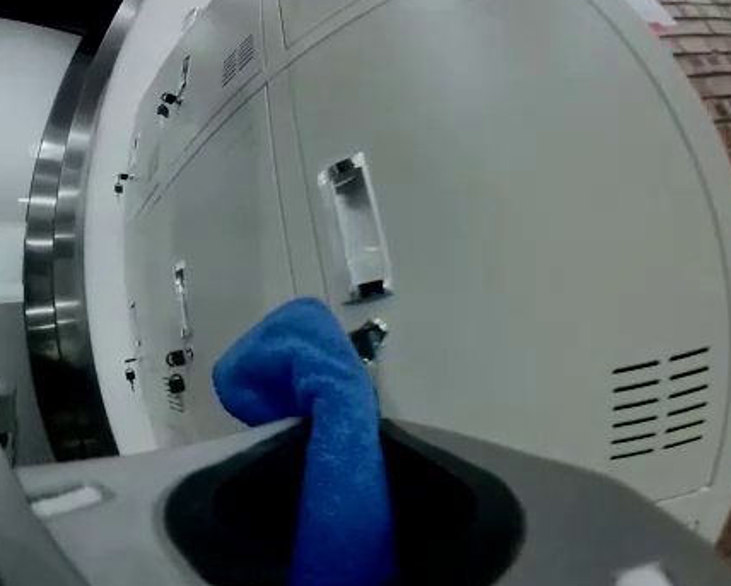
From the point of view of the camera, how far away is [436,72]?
0.150 meters

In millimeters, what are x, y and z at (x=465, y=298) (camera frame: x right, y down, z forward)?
(61, 3, 154)

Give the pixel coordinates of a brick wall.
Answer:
(713, 14)

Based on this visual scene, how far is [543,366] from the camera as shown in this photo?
0.134 meters

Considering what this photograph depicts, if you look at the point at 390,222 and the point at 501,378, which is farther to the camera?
the point at 390,222

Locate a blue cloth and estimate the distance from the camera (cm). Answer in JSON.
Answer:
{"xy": [320, 463], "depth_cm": 7.9}

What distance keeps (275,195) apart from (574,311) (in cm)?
24.5

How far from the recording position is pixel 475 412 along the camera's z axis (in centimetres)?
15.3

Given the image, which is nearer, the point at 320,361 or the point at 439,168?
the point at 320,361

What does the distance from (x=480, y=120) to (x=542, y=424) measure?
0.194 m

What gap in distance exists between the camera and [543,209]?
13.0 cm

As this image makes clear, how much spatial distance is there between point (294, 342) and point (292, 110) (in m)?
0.226

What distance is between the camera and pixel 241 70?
253 millimetres

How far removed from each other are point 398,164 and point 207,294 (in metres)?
0.265

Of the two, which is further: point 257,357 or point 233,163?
point 233,163

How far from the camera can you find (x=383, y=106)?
17.0 centimetres

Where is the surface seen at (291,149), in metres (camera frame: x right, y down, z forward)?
(-0.067, -0.132, 0.213)

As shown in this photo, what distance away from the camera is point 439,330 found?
0.162 meters

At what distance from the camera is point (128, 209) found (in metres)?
0.479
